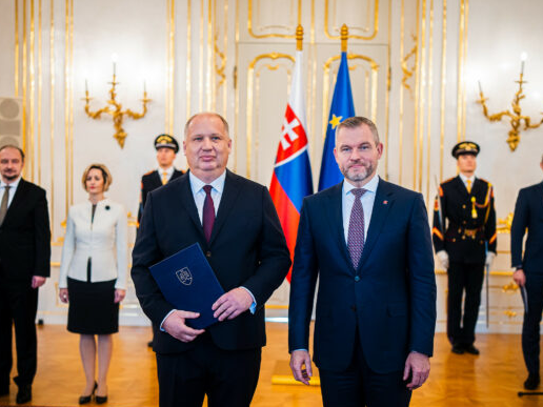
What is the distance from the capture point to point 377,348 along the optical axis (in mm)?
1871

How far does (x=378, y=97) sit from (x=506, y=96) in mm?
1335

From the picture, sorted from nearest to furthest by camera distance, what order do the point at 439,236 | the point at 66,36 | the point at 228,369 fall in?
the point at 228,369 < the point at 439,236 < the point at 66,36

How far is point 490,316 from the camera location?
19.0 feet

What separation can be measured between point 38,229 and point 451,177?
3.95 meters

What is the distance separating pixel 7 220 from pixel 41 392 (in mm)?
1171

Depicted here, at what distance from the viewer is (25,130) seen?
6.23 meters

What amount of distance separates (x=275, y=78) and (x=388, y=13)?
143 cm

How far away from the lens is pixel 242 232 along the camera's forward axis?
6.60 ft

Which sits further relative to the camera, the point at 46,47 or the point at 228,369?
the point at 46,47

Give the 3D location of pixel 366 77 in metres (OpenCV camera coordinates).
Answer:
(1.05, -1.39, 6.25)

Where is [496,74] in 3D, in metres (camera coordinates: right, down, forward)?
(2.34, -1.35, 5.85)

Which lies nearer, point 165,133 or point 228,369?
point 228,369

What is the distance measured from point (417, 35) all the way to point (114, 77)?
3.23m

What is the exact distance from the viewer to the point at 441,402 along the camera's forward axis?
142 inches

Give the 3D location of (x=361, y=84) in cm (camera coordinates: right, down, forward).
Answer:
(100, -131, 626)

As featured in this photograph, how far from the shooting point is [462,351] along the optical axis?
492 cm

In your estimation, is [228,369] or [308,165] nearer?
[228,369]

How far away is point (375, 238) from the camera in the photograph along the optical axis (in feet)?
6.25

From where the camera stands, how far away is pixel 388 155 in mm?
6151

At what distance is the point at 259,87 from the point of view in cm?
631

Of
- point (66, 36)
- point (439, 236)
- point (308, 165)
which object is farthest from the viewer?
point (66, 36)

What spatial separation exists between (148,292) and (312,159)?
445 centimetres
